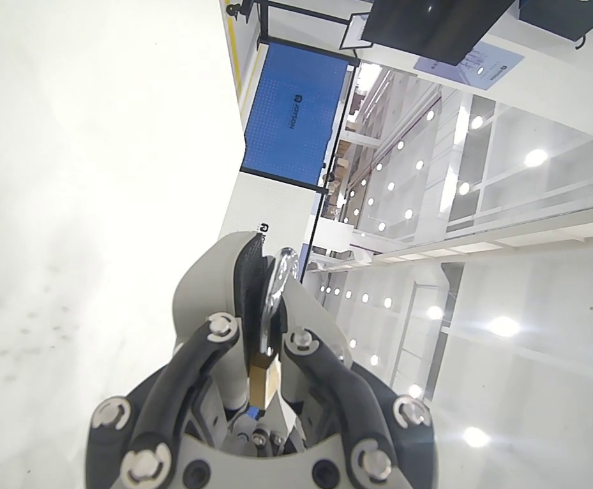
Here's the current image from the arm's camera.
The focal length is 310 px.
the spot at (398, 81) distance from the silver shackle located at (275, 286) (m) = 6.58
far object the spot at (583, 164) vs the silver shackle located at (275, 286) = spot at (583, 164)
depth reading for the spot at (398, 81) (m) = 5.72
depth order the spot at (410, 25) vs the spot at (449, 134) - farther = spot at (449, 134)
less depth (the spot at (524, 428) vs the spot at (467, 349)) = spot at (524, 428)
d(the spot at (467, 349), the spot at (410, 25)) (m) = 4.29
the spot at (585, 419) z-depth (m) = 3.27
